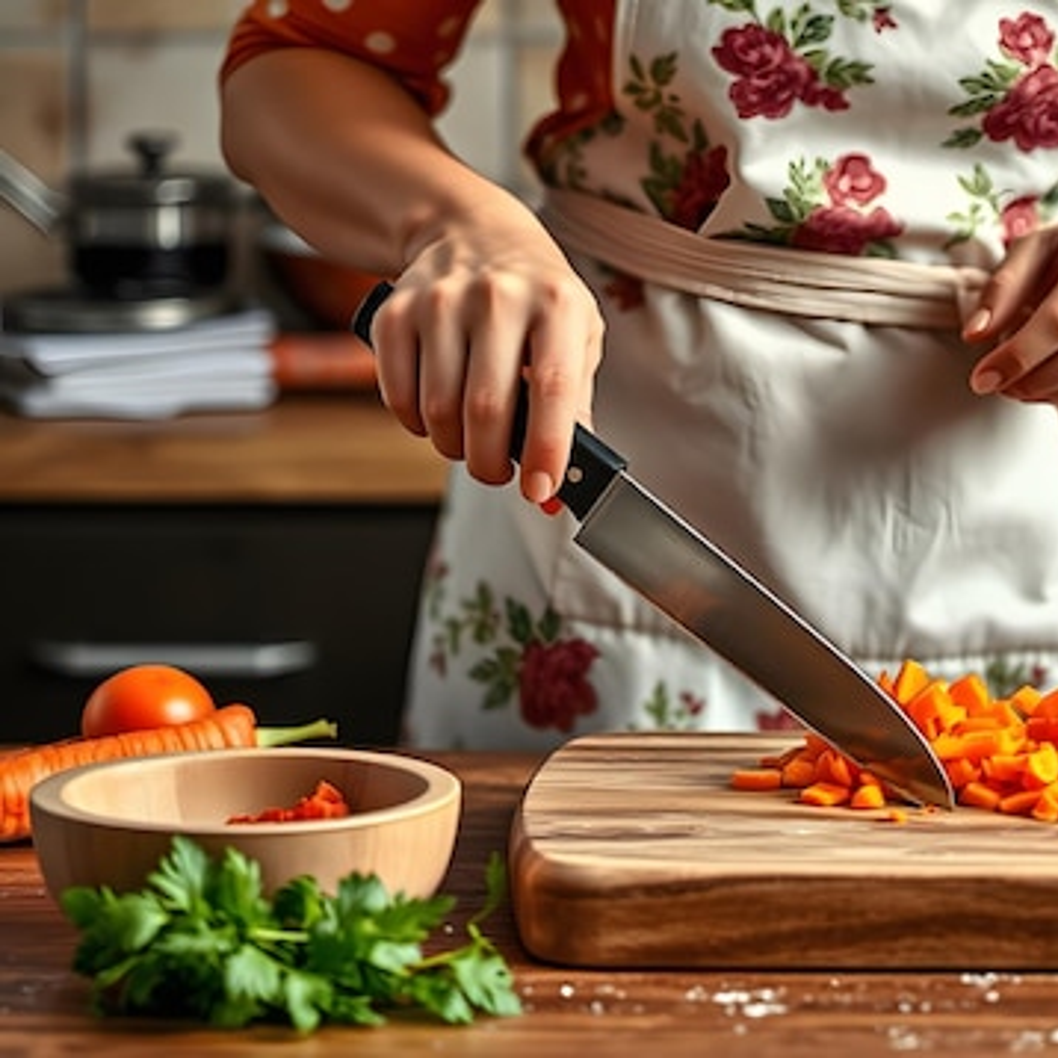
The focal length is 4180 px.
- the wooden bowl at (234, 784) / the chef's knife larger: The chef's knife
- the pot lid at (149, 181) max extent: 12 cm
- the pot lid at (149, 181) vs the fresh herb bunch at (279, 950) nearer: The fresh herb bunch
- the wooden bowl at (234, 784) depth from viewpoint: 170 cm
